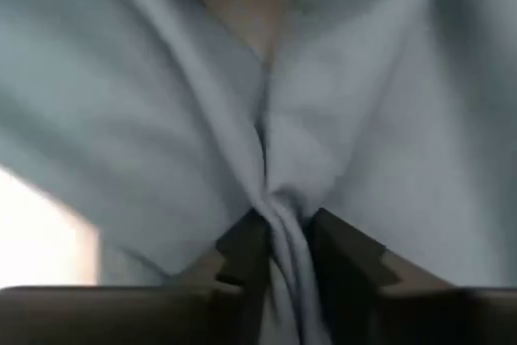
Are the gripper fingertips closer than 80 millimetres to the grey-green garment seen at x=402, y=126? yes
